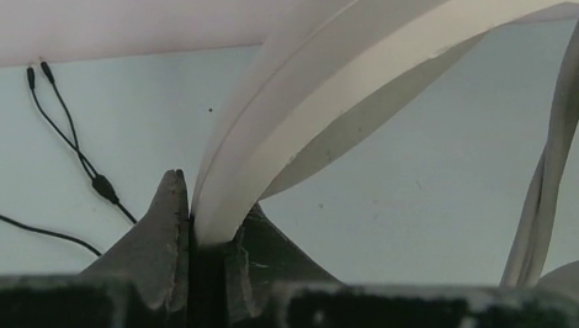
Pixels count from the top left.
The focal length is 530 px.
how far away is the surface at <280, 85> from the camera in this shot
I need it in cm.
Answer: Approximately 8.9 cm.
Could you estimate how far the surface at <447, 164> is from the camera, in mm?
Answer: Approximately 571 mm.
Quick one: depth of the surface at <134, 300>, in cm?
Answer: Approximately 4.0 cm.
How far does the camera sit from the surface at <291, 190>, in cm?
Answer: Approximately 52.8 cm.
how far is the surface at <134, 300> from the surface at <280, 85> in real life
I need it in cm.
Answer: Approximately 5.5 cm.
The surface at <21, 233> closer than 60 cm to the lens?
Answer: Yes.
